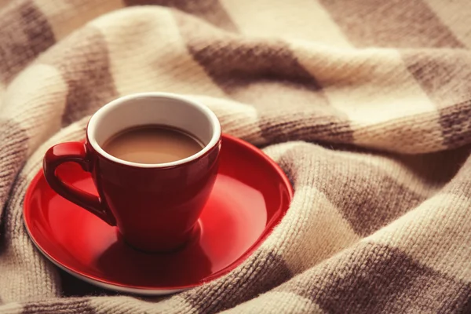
Need depth of the red coffee cup at 144,185 from the camera. (in millimeters)
Roughly 447 mm.
Depth reading at the red saucer at 174,272 in millimeters?
Roughly 475 mm.
Give me the depth of the cup rim at 154,95. (in millimeters)
Roughly 494 mm.
For this image, determine the depth of point 383,239. (in millimeters)
It's about 473 mm away.
How far away from the viewer does point 167,195 sit in millimeters?
Its depth is about 454 mm.
How far back from the lens is point 381,260 in millimeters?
Around 466 mm.
